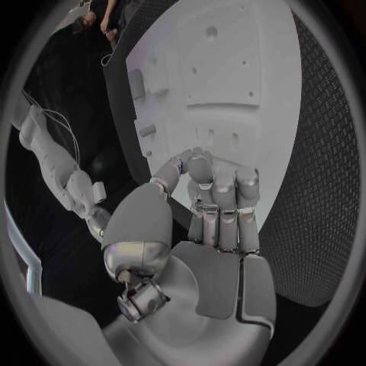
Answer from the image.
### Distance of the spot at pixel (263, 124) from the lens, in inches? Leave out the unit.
3.9

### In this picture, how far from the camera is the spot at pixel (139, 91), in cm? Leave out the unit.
20.1

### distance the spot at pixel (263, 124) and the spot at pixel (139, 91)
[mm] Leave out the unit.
258

